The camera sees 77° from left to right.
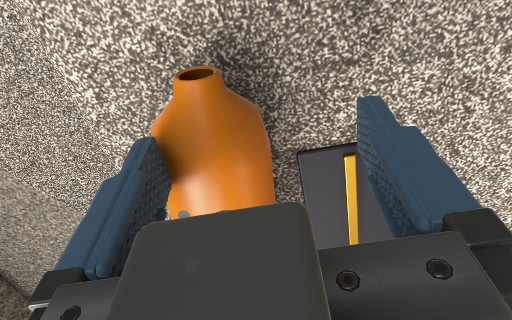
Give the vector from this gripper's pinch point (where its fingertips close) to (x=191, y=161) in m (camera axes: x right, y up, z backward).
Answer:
(-0.032, -0.010, 0.001)

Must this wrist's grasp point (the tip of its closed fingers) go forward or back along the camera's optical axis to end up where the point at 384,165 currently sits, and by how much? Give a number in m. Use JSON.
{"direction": "back", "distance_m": 0.049}

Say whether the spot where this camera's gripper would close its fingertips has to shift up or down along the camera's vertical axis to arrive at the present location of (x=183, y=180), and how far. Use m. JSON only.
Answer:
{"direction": "down", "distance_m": 0.019}

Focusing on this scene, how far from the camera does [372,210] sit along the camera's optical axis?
252 millimetres

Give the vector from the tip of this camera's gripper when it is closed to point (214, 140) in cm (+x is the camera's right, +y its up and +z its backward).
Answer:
(-2.1, 0.0, 0.3)

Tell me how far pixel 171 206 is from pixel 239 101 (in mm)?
71

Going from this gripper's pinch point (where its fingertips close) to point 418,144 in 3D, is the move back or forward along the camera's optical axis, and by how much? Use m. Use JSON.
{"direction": "back", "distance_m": 0.048}

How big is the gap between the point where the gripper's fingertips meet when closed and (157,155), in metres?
0.048

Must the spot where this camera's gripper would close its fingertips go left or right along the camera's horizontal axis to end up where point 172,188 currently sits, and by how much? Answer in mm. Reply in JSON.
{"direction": "left", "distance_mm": 45}

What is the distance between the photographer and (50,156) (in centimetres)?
120.8

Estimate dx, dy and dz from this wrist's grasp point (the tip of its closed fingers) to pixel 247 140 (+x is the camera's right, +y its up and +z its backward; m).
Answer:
(-0.005, 0.001, -0.005)

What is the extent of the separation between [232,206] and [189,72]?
2.94 inches

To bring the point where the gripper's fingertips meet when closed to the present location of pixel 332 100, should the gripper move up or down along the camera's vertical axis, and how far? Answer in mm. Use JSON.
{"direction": "up", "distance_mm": 28}

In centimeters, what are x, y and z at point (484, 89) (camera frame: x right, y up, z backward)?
(13.9, 4.3, -19.6)

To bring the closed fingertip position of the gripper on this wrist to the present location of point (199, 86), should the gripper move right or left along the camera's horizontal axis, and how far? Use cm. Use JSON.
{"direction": "left", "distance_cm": 2.8}

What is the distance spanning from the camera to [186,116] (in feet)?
0.518

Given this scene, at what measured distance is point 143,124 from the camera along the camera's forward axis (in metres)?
0.215

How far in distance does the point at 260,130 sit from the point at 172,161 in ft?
0.158

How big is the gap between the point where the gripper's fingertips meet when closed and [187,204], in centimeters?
5.1

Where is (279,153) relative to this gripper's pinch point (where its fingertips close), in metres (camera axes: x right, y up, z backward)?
(0.016, -0.004, -0.069)
